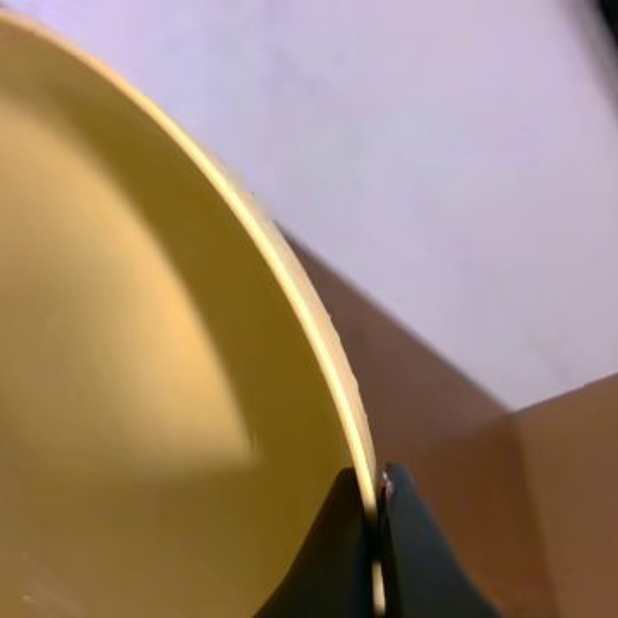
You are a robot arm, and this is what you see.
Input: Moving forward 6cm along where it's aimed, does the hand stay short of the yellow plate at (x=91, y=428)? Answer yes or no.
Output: no
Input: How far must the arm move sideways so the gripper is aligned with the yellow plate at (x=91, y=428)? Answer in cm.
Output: left: 5.9cm
